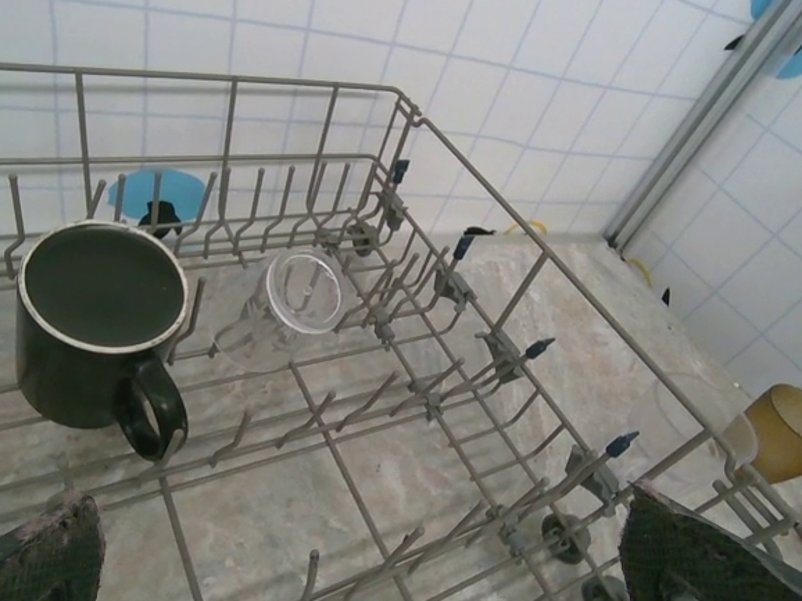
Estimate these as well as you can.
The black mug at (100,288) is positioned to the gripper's left.
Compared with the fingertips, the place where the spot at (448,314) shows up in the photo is higher.
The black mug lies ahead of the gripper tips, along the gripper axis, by 7.1 inches.
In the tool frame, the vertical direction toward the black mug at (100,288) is down.
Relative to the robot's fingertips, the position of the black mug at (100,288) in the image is higher.
